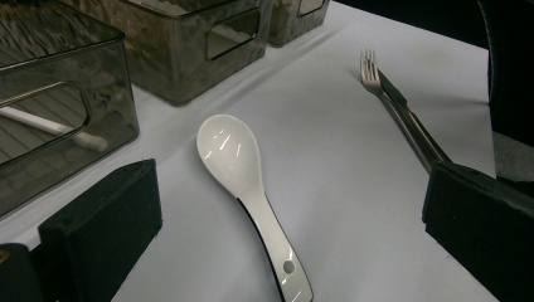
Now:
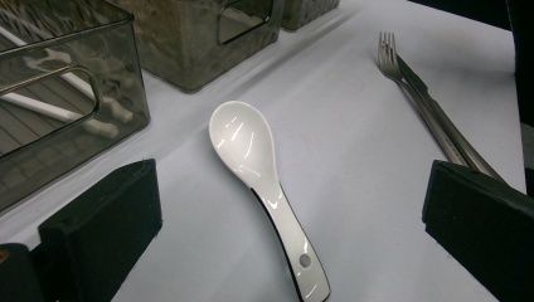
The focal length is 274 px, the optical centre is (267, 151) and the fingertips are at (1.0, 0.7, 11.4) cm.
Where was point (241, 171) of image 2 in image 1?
[228, 181]
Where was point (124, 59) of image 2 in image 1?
[114, 74]
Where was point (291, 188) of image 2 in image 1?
[276, 197]
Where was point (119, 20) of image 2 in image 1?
[109, 39]
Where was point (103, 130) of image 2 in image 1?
[93, 143]
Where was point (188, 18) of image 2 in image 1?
[177, 35]
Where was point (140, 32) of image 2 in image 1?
[130, 47]
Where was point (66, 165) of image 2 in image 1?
[55, 177]
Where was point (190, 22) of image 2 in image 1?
[179, 38]
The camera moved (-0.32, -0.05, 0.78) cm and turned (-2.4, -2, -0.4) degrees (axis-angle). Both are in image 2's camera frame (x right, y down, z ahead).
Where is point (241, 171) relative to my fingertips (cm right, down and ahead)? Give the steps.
In image 1: (228, 181)
Lens distortion: small
Corrected for the turn = (228, 181) rotated by (2.4, 2, 0.4) degrees = (238, 169)
Parallax in x = 238 − 241 = -3 px, too small to triangulate
Estimated depth ≈ 17.8 cm
Right of the camera = (x − centre x) × depth / focal length = (241 − 267) × 17.8 / 274 = -1.7 cm
Down from the camera = (y − centre y) × depth / focal length = (171 − 151) × 17.8 / 274 = 1.3 cm
Offset = (right, down, depth) − fingertips = (-1.7, 1.3, 17.8) − (1.0, 0.7, 11.4) = (-2.7, 0.6, 6.4) cm
If I closed now, would that point be between the fingertips? no
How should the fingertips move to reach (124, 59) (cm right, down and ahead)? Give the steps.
In image 1: (114, 74)
Lens distortion: small
Corrected for the turn = (114, 74) rotated by (2.4, 2, 0.4) degrees = (125, 62)
Parallax in y = 62 − 59 = 3 px, too small to triangulate
Estimated depth ≈ 15.9 cm
Right of the camera = (x − centre x) × depth / focal length = (124 − 267) × 15.9 / 274 = -8.3 cm
Down from the camera = (y − centre y) × depth / focal length = (59 − 151) × 15.9 / 274 = -5.3 cm
Offset = (right, down, depth) − fingertips = (-8.3, -5.3, 15.9) − (1.0, 0.7, 11.4) = (-9.3, -6.0, 4.5) cm
If I closed now, would that point be between the fingertips? no
